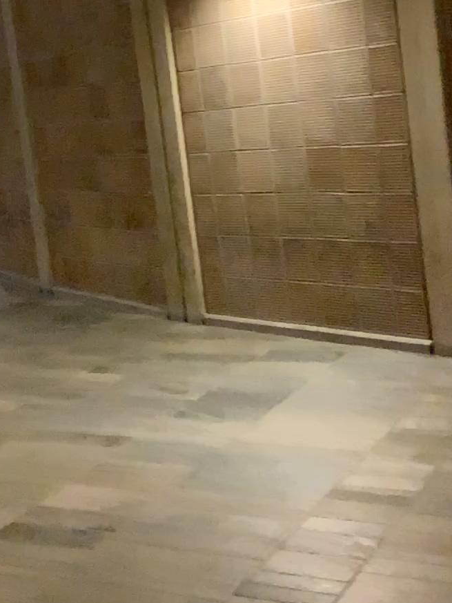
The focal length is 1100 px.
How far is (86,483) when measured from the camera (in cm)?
435

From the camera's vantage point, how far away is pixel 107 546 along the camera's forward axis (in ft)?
12.4

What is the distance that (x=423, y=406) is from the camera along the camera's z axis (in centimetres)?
484

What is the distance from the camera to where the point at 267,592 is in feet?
11.0

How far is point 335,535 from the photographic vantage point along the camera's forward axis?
12.0 feet

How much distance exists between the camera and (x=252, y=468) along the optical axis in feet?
14.2
